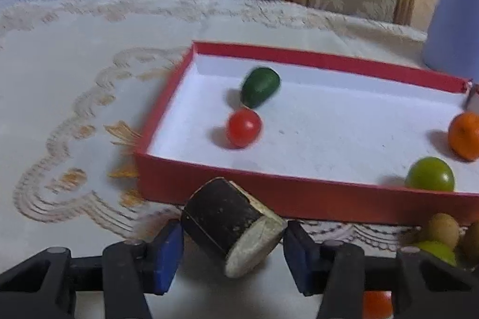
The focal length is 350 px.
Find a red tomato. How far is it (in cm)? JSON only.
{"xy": [245, 125], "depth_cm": 24.3}
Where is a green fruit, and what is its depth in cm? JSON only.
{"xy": [261, 85], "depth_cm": 28.7}
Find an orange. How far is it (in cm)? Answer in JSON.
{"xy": [470, 136], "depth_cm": 25.3}
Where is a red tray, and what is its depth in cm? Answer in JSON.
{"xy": [347, 125], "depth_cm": 29.1}
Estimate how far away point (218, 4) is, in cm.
61.3
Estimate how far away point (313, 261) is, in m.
0.101
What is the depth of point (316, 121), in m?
0.293
